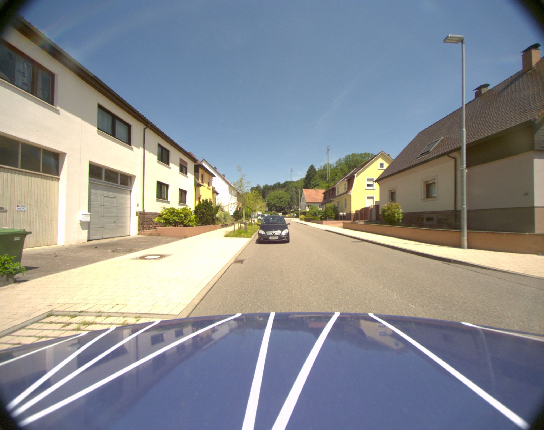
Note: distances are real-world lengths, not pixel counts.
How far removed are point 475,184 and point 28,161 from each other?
70.8 feet

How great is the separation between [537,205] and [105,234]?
1996cm

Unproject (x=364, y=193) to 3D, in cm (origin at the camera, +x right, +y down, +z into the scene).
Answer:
(1318, -338, 2744)

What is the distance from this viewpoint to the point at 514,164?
8817mm

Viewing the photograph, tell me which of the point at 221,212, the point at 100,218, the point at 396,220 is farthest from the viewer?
the point at 221,212

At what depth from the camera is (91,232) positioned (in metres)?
9.00

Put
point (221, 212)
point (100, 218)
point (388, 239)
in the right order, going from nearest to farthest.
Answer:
point (100, 218), point (388, 239), point (221, 212)

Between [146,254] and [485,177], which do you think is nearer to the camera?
[146,254]

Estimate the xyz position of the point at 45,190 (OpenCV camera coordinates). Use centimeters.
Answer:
(-857, -101, 719)

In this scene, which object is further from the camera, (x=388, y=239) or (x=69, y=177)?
(x=388, y=239)

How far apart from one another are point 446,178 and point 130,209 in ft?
63.9

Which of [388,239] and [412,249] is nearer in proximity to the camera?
[412,249]

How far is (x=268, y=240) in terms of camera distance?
10.2 metres

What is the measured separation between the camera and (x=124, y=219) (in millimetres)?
11085

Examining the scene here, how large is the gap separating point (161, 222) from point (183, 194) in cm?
646

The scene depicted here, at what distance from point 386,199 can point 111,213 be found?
70.2ft

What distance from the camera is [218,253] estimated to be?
27.4 feet

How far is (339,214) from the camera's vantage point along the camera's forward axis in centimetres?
3119

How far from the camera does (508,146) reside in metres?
8.95

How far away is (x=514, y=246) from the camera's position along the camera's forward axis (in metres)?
6.27

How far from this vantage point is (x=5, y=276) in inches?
152

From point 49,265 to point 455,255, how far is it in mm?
13189

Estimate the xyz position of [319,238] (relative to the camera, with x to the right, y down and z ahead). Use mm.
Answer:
(3261, 1516, 13336)
